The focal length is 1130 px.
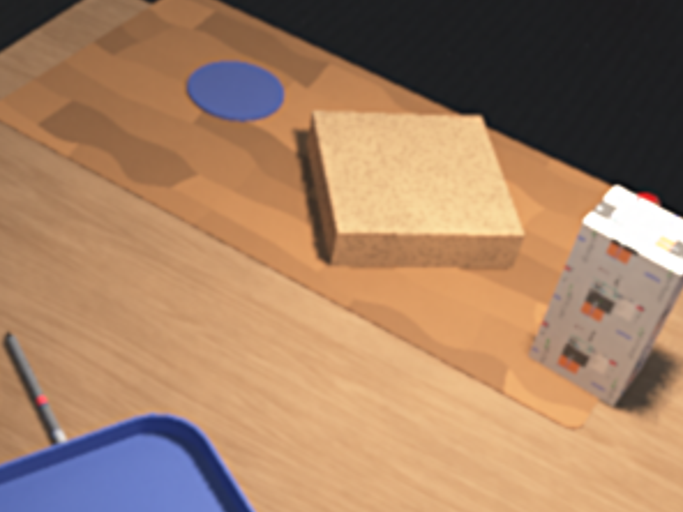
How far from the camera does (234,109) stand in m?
1.196

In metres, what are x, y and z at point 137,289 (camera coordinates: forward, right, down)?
(0.992, -0.179, 0.030)

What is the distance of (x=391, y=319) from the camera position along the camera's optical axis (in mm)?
1011

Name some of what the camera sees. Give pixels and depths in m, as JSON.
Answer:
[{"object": "box", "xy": [617, 294], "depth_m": 0.912}, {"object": "coaster", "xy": [236, 91], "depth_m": 1.220}]

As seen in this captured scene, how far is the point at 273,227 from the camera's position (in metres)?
1.077

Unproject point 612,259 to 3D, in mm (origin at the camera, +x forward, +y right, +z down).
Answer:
(898, 213, 3)

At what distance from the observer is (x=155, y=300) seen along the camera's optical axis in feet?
3.234

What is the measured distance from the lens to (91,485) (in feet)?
2.733

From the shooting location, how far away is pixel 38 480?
0.829 meters

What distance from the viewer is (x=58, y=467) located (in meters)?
0.841

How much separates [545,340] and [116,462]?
38.1 cm

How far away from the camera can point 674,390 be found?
1.003 metres
